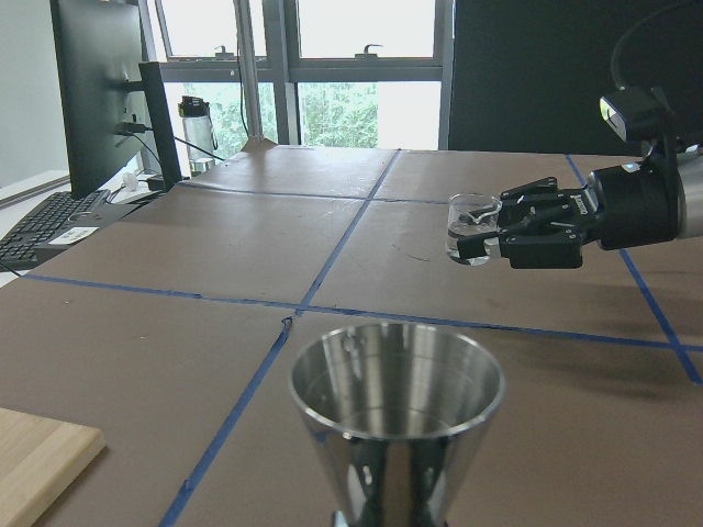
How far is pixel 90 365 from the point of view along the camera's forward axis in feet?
1.667

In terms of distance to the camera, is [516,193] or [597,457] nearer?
[597,457]

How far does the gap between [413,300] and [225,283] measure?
0.796ft

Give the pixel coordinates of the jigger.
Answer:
(397,423)

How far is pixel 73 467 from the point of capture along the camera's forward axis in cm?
37.5

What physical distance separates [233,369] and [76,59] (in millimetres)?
624

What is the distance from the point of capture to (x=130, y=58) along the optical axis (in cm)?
106.6

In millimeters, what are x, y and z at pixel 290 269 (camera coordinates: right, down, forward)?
(-84, 4, 693)

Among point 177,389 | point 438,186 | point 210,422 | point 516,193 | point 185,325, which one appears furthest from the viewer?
point 438,186

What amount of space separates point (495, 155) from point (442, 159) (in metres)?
0.138

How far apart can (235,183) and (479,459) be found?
81.0 centimetres

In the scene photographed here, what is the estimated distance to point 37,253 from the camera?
33.88 inches

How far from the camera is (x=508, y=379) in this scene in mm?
476

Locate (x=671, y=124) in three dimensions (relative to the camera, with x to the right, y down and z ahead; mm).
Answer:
(241, -107, 384)

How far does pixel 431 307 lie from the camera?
23.35 inches

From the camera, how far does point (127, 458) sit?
1.308 feet

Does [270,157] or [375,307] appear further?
[270,157]

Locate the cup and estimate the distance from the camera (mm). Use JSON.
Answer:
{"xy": [472, 228], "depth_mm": 486}

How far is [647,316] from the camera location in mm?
565
